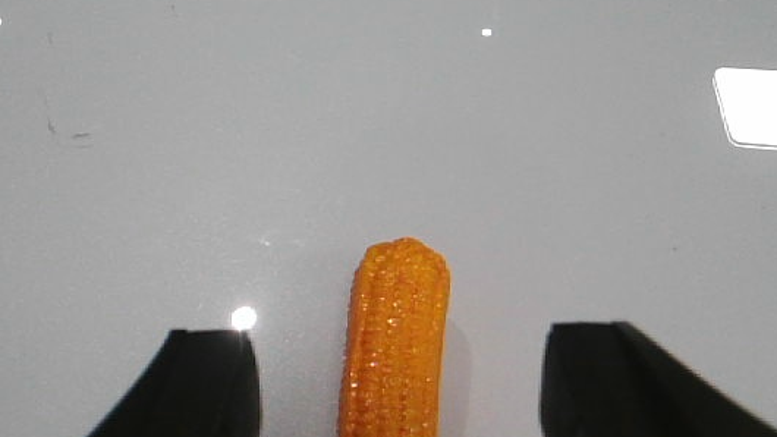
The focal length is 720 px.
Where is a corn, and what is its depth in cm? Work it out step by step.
Location: (389, 414)
Endpoints: (342, 391), (437, 399)
Size in pixels = sqrt((437 - 342)^2 + (399 - 391)^2) = 95 px
True size ≈ 3.9 cm
Distance from the camera = focal length * true size / size in pixels = 720 * 3.9 / 95 = 29.6 cm
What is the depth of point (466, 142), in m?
0.434
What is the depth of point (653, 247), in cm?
38.3
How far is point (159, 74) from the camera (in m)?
0.476
